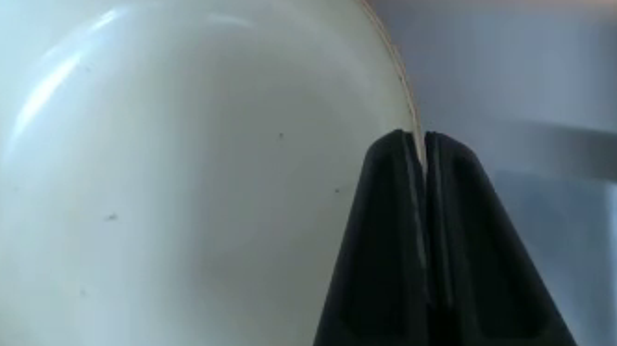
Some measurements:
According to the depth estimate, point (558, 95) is fifty-one centimetres from the camera.
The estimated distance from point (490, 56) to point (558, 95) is seven centimetres.
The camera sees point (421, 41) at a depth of fifty-six centimetres.
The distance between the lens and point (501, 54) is fifty-three centimetres.
